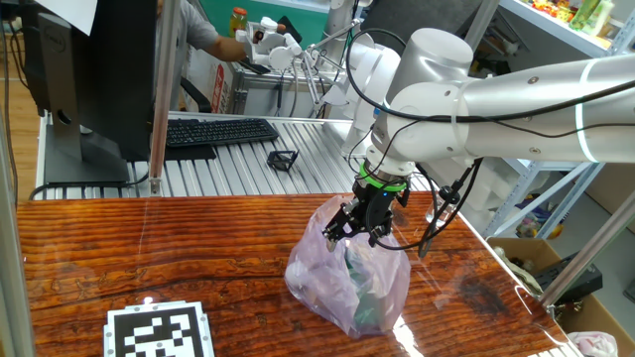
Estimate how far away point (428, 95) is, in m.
0.53
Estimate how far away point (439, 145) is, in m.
0.53
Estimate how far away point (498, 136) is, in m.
0.47
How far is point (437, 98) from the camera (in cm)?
52.1
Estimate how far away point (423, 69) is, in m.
0.65
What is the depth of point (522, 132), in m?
0.45
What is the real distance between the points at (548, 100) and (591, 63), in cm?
4.9
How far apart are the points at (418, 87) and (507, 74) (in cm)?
10.2
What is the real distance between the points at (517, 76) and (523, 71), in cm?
1.0
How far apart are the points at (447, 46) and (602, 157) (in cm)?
28.1
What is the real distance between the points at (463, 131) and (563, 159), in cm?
10.2
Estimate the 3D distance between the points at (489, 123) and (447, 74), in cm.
15.3
